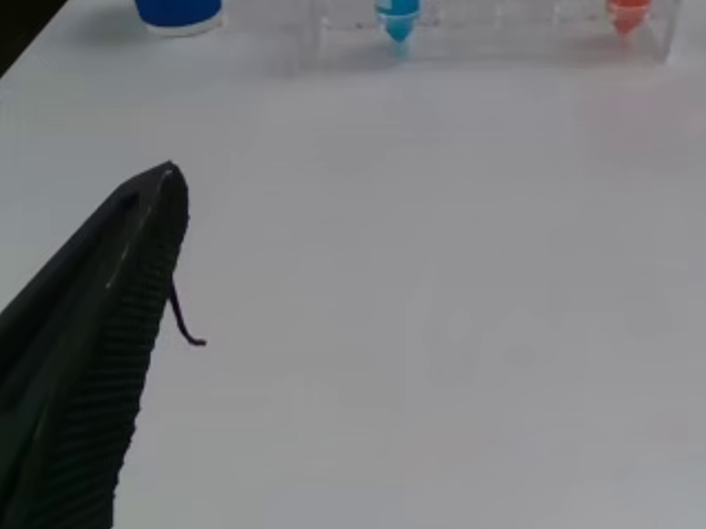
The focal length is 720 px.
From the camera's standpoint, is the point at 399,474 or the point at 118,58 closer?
the point at 399,474

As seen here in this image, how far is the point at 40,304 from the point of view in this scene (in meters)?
0.088

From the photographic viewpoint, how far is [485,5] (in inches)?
17.01

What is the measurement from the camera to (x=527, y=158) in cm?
37.4

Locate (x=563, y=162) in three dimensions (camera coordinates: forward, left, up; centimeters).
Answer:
(36.9, -11.1, 5.4)

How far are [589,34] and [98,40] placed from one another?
33.9 centimetres

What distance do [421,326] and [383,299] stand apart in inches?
0.88

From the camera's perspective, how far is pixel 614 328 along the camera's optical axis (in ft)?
0.947

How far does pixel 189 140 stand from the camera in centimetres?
40.8

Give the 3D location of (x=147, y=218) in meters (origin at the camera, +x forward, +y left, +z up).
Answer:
(0.103, 0.029, 0.007)

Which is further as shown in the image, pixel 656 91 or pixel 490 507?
pixel 656 91

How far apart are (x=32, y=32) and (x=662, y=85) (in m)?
2.364

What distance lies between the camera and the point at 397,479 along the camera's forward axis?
25.1cm

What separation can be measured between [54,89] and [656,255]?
37.5 cm

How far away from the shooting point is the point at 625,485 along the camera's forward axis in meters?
0.242

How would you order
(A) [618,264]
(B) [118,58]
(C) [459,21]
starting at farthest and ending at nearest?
(B) [118,58] → (C) [459,21] → (A) [618,264]

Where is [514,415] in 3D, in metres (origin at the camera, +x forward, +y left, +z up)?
(0.265, -0.060, -0.055)

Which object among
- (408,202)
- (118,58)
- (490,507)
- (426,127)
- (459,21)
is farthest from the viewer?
(118,58)

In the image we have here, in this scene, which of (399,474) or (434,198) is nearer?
(399,474)

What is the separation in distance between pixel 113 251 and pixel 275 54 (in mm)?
405

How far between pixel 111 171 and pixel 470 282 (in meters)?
0.206

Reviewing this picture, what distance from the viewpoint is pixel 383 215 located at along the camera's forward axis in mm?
349

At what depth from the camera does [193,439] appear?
269 mm
